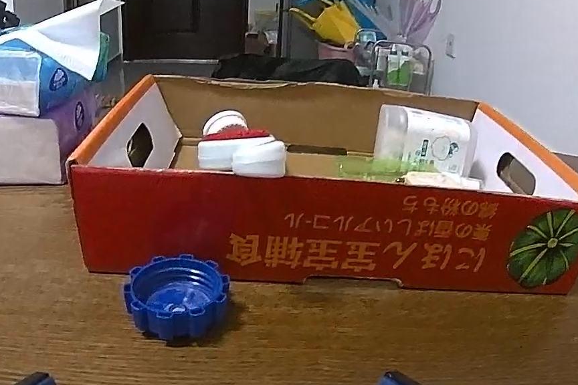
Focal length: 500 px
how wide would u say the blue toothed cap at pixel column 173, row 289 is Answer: 5.2 cm.
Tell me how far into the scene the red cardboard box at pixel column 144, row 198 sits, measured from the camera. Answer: 26.7 cm.
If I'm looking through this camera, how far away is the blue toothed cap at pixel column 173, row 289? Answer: 28.0 cm.
